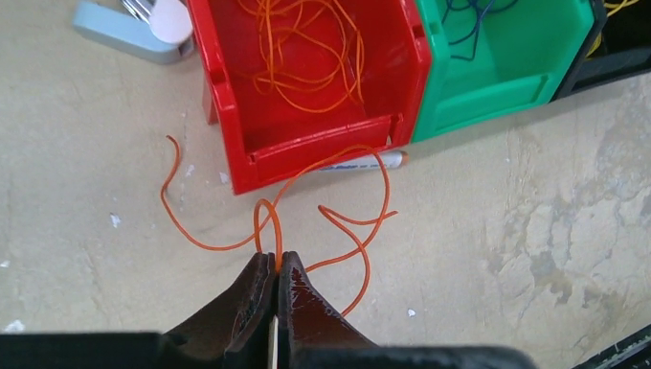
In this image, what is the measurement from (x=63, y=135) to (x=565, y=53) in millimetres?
325

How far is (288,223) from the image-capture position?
0.913ft

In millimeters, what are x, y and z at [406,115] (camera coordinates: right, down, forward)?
(49, -42, 255)

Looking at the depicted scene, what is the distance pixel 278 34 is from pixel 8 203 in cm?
19.9

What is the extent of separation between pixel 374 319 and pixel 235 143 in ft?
0.537

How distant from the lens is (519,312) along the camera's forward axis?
0.330 meters

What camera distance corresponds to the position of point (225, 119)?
0.198 metres

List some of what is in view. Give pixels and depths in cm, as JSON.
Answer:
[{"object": "red bin", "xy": [324, 140], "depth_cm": 24.4}]

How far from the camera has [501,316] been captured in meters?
0.325

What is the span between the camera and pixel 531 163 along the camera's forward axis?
34.6 cm

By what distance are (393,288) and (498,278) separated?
9.0 centimetres

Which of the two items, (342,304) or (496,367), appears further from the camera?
(342,304)

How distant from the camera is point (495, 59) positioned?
335 millimetres

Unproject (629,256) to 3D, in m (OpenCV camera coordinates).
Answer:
(0.263, 0.063, 0.370)

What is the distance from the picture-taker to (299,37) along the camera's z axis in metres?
0.288

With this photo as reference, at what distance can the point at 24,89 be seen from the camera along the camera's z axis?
0.234 meters

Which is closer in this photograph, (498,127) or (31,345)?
(31,345)

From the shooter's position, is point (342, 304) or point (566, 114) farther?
point (566, 114)
